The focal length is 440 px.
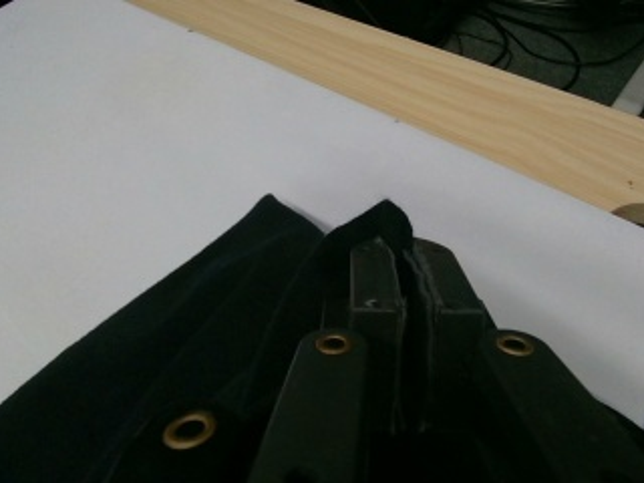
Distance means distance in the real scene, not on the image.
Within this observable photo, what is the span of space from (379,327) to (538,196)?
0.169m

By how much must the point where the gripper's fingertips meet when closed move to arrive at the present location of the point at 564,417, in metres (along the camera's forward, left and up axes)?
(-0.058, -0.014, -0.016)

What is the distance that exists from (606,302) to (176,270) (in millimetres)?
199

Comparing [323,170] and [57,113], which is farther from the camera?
[57,113]

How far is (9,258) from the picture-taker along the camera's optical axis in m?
0.253

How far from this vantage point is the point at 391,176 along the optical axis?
23.5cm

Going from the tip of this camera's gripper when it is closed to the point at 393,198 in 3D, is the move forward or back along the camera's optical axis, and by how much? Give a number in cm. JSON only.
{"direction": "forward", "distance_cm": 11.6}

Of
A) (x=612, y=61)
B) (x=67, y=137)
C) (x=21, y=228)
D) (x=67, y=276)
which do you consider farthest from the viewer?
(x=612, y=61)

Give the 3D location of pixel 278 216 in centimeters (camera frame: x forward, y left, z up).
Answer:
(23.1, 2.2, 1.3)

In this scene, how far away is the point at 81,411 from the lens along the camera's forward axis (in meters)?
0.188

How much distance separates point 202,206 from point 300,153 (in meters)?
0.063

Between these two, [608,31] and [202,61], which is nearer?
[202,61]

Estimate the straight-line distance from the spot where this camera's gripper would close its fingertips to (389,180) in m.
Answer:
0.130

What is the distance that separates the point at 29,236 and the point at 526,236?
26.9cm

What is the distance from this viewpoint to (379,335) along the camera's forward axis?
3.11 inches

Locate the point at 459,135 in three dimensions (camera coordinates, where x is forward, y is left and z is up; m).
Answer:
(0.272, -0.088, 0.067)

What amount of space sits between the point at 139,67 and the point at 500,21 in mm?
1414

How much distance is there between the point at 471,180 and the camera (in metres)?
0.224

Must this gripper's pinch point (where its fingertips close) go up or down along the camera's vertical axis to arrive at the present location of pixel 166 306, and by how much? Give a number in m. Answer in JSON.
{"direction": "down", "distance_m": 0.024}

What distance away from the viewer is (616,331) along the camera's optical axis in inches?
6.65

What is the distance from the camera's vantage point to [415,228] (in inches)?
8.44

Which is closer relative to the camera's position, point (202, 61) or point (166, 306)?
point (166, 306)

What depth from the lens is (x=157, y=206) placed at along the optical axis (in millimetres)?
254

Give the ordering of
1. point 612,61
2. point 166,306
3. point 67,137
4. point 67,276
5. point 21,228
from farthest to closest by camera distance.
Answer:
1. point 612,61
2. point 67,137
3. point 21,228
4. point 67,276
5. point 166,306

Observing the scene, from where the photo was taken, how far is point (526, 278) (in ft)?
0.618

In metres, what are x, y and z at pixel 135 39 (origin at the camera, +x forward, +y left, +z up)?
(0.362, 0.149, 0.163)

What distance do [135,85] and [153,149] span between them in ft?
0.250
